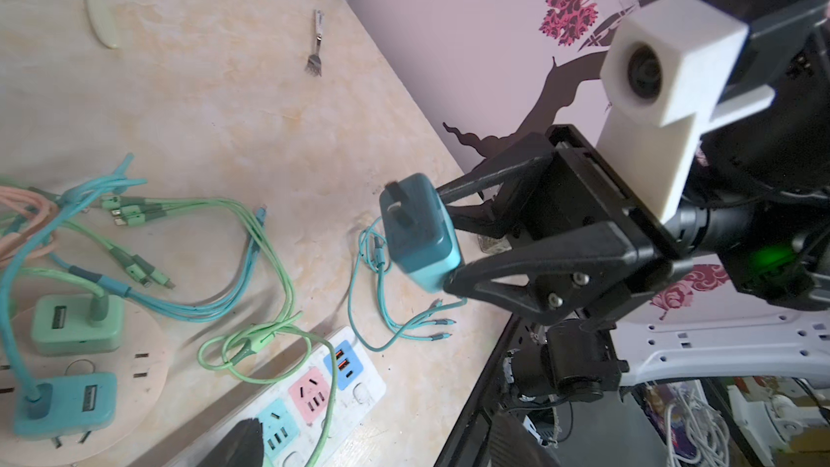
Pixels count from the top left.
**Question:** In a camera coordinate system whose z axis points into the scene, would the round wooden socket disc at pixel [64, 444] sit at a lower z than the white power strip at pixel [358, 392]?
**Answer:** yes

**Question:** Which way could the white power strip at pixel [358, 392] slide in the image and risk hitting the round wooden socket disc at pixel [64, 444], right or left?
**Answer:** left

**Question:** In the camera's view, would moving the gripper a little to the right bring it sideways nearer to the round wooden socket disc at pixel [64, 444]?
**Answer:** no

